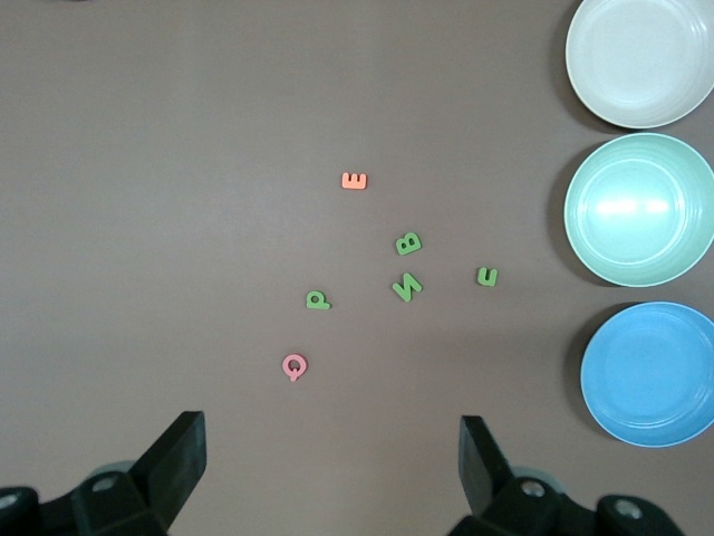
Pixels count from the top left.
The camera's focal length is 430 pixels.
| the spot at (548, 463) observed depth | 0.61 m. |
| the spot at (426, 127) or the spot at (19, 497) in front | The spot at (19, 497). |
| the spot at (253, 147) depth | 0.60 m. |
